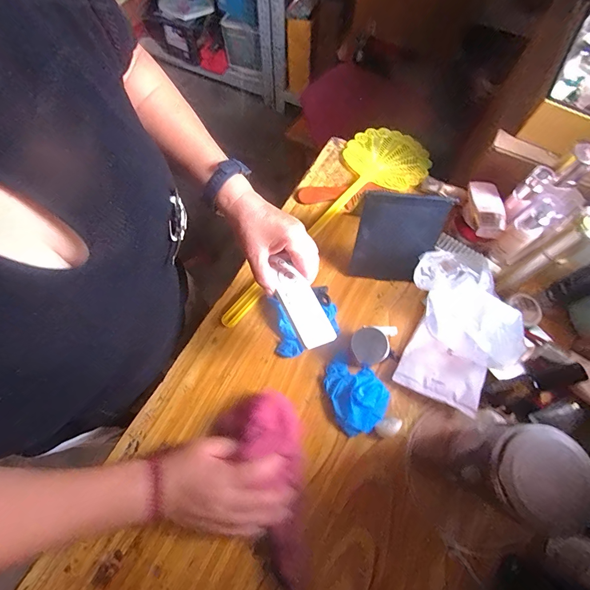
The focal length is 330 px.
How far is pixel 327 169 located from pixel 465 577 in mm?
592

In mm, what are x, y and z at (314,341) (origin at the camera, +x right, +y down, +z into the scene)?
(23, 53, 384)

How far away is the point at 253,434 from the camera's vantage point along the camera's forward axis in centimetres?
39.3

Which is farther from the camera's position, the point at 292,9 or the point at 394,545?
the point at 292,9

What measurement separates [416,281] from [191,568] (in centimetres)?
43.0

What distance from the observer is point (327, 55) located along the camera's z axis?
4.360ft

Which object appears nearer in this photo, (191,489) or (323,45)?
(191,489)

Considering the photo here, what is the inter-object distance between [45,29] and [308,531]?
48.4 centimetres

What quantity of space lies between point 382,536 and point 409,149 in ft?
1.952

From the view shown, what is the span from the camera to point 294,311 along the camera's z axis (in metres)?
0.395

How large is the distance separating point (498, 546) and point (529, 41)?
4.186ft

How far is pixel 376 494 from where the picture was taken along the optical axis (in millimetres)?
409

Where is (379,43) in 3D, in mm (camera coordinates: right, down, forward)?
(304, -903, 1202)

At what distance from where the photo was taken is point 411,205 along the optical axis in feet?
1.385

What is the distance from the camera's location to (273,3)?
49.48 inches

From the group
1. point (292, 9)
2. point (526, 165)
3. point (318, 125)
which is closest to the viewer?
point (526, 165)

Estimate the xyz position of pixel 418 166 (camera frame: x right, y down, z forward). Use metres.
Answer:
(0.213, -0.222, 0.579)

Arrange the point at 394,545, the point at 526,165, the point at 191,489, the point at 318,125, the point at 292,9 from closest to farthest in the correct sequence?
the point at 191,489 < the point at 394,545 < the point at 526,165 < the point at 292,9 < the point at 318,125

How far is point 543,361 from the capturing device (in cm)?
43.5

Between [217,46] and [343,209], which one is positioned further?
[217,46]

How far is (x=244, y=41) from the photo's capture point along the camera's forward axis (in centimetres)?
148.3

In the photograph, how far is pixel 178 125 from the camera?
0.366m

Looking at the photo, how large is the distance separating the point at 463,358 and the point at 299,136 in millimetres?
1482
